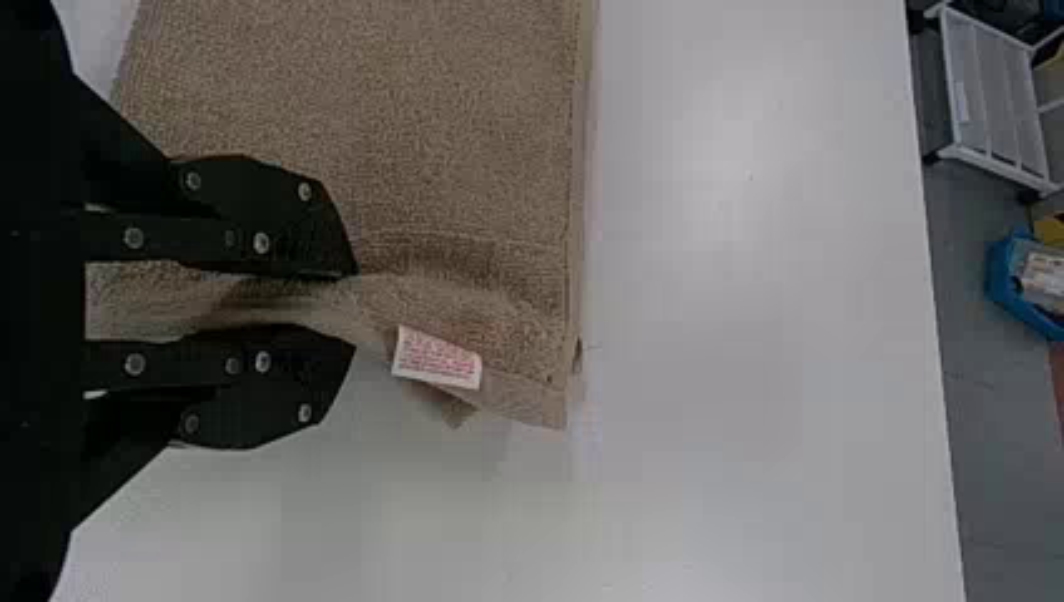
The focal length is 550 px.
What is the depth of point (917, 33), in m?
1.772
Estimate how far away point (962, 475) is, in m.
1.346
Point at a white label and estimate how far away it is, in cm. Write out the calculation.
Pixel: (437, 359)
Endpoints: (394, 350), (479, 372)
Size in pixels = √((479 − 394)² + (372 − 350)²) = 88 px
Actual size ≈ 2.9 cm
Depth = focal length × actual size / size in pixels = 550 × 2.9 / 88 = 18.1 cm
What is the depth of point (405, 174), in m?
0.209
